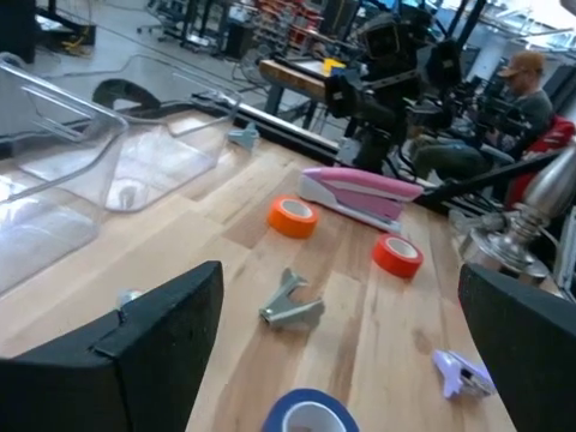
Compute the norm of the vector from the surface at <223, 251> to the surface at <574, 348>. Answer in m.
0.361 m.
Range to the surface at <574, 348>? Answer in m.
0.064 m.
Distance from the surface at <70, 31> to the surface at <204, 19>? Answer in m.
1.644 m.
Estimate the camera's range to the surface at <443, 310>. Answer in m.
0.439 m.
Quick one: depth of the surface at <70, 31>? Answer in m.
4.184 m.
